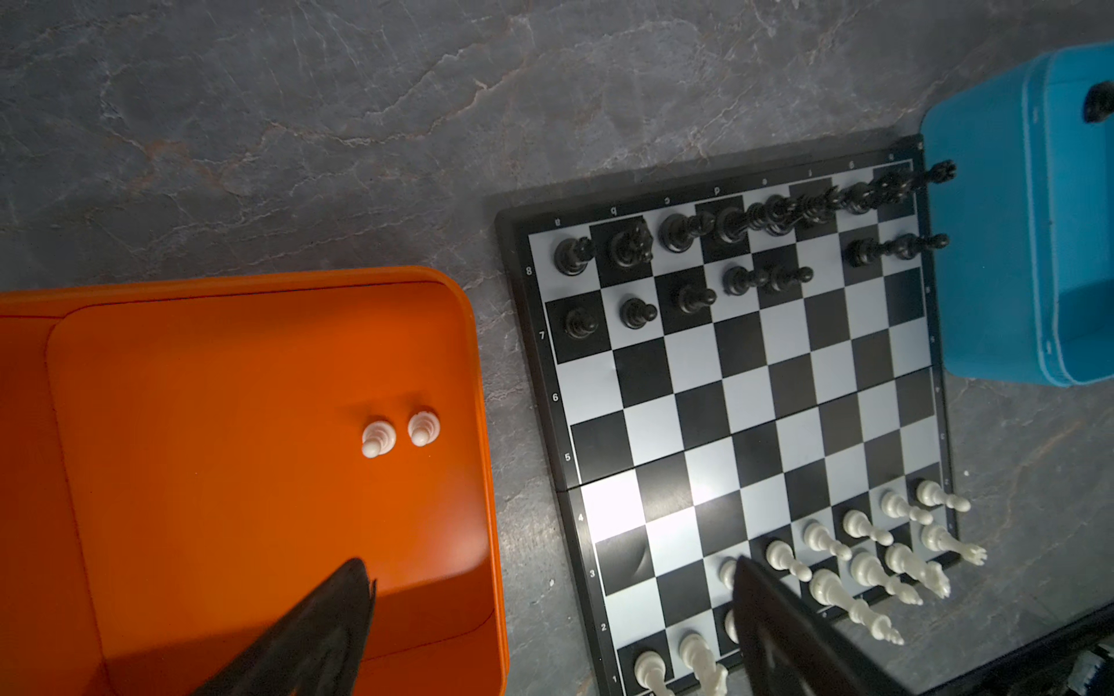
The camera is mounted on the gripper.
### Scanning the photo from top to bottom, which of the square at (651, 419) or the white pawn at (937, 540) would you reach first?
the square

### Panning which way, right or left, would carry the white pawn at (937, 540) out of view before it ever reaches the centre?
left

### Which half of a non-mirrored copy of this photo contains the part of the board at (737, 421), left or right?
right

### If the robot finishes with the white pawn at (937, 540) and moves on to the square at (651, 419), is its sideways motion in the image to the left or right?
left

### Which way should the gripper drift, left or right, to steer clear of the board at (737, 421)?
left

